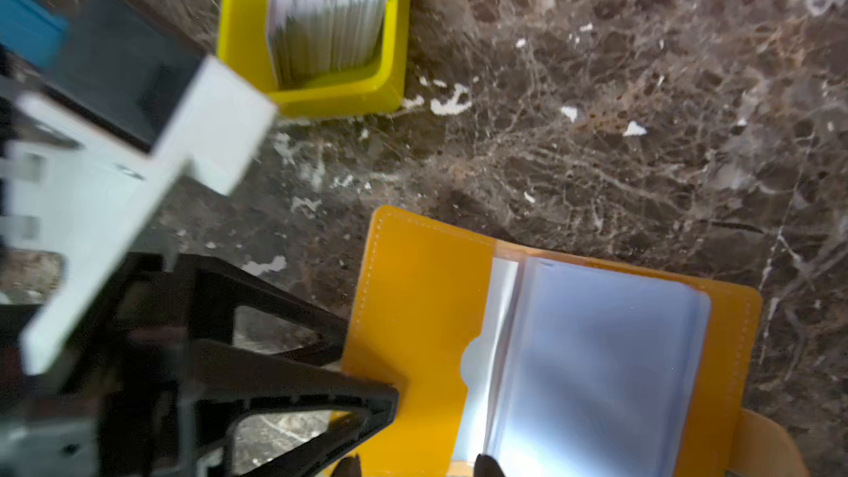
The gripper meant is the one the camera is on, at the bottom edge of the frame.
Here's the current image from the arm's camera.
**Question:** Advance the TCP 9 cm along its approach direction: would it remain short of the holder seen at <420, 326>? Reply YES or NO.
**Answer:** NO.

